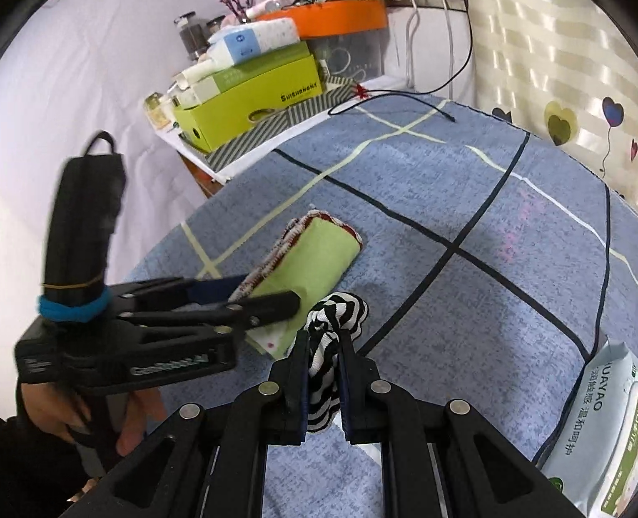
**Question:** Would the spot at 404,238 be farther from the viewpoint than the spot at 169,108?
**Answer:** No

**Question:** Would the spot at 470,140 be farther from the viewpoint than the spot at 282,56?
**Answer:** No

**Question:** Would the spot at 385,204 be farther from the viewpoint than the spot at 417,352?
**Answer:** Yes

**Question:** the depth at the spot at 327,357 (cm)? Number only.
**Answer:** 9.8

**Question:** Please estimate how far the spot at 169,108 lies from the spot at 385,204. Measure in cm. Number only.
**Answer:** 84.8

